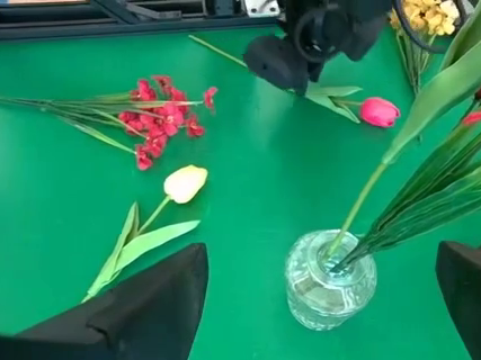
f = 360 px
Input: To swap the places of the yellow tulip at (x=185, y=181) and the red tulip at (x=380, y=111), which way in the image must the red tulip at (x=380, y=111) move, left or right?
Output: left
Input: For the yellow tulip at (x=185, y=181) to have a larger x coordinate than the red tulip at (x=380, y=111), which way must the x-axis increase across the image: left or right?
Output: left
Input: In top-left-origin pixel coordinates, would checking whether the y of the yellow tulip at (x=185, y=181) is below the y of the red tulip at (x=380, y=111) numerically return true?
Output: no
